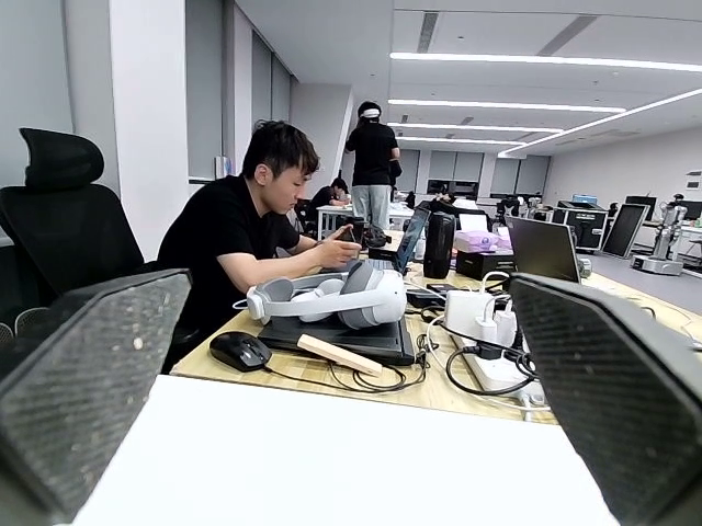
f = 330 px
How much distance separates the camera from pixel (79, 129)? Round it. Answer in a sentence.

Measured from the camera, pixel (79, 129) is 45 in away.

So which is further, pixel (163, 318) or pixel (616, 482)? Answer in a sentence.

In terms of distance to the camera, between pixel (163, 318) and pixel (616, 482) the larger belongs to pixel (163, 318).

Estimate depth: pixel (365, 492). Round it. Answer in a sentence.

In this image, the depth of pixel (365, 492) is roughly 12 in.

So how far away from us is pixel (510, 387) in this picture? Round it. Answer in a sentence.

The depth at pixel (510, 387) is 18 in.

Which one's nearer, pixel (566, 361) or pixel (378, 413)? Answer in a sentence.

When pixel (566, 361) and pixel (378, 413) are compared by distance to the camera, the closer is pixel (566, 361).

